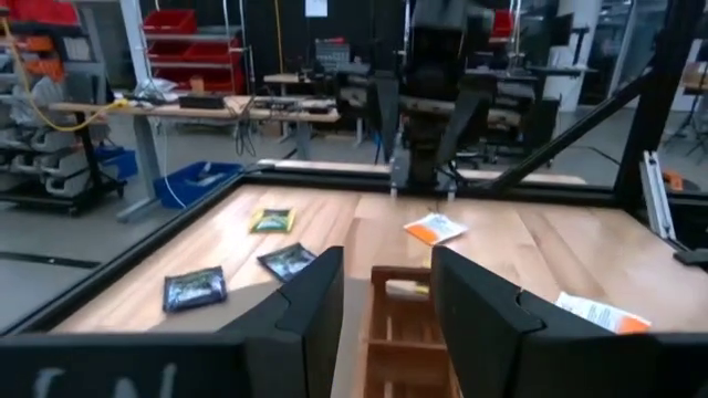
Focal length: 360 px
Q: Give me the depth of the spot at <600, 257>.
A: 19.1 in
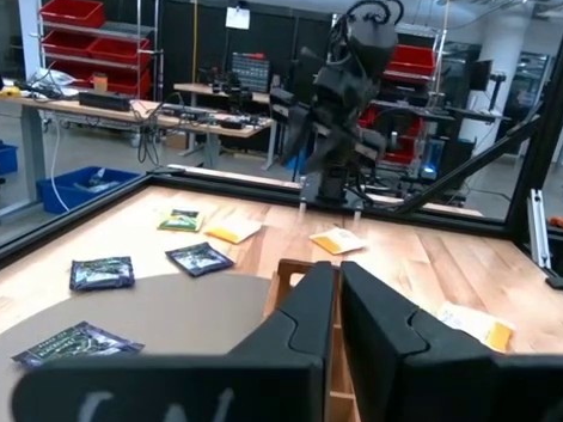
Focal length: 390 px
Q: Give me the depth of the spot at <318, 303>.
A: 3.1 in
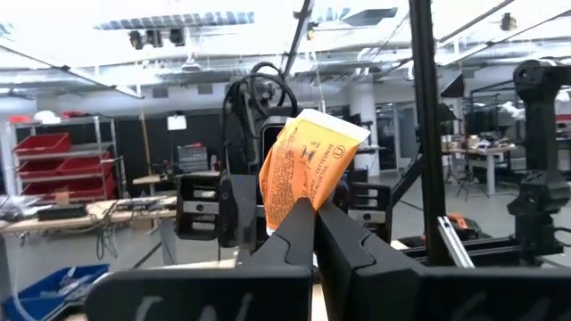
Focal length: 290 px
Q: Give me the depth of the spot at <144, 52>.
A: 163.4 in
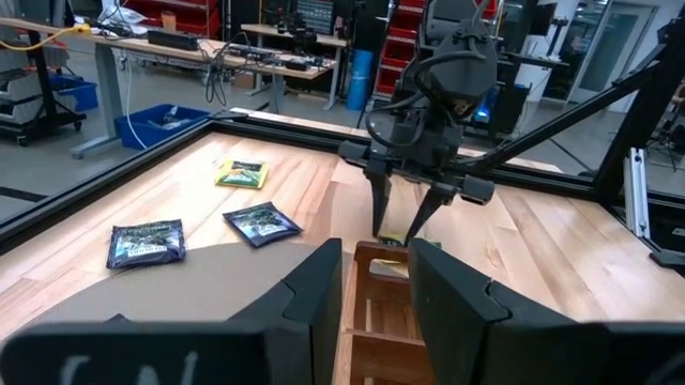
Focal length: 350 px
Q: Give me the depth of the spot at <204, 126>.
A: 24.7 in
